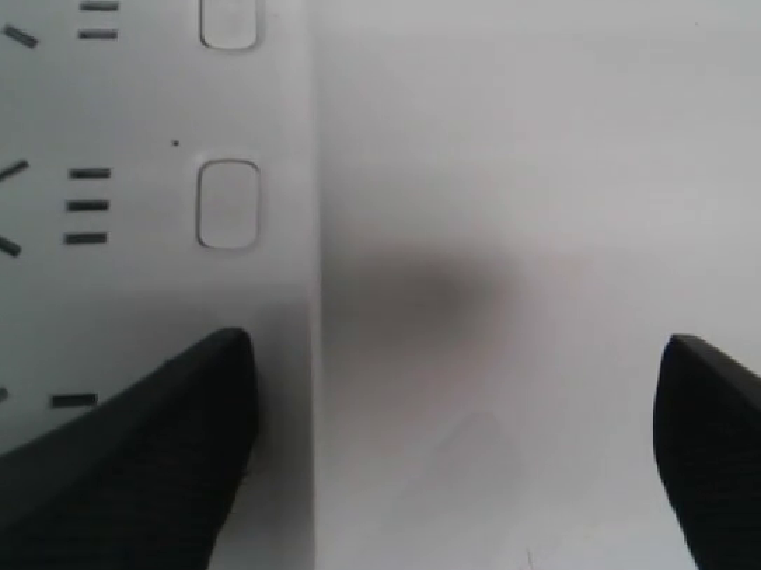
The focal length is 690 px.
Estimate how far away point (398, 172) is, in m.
0.160
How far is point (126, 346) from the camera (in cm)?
12.0
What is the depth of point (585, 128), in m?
0.169
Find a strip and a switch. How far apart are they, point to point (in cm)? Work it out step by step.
Strip: at (23, 37), depth ≈ 12.8 cm
Switch: at (229, 191), depth ≈ 12.9 cm
Gap across the image ≈ 4.7 cm
Depth gap = 12.9 − 12.8 = 0.1 cm
Total distance = √(gap across the image² + depth gap²) = √(4.7² + 0.1²) = 4.7 cm
